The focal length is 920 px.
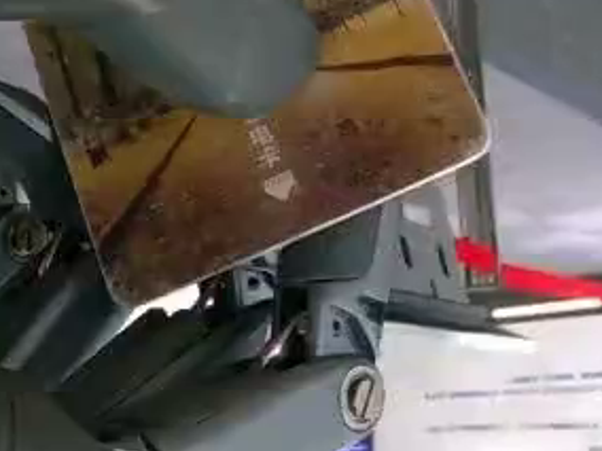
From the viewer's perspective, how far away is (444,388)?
7859 millimetres

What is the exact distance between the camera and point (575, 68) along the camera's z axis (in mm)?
3083

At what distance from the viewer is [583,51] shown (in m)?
2.946

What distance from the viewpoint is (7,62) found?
2955 mm

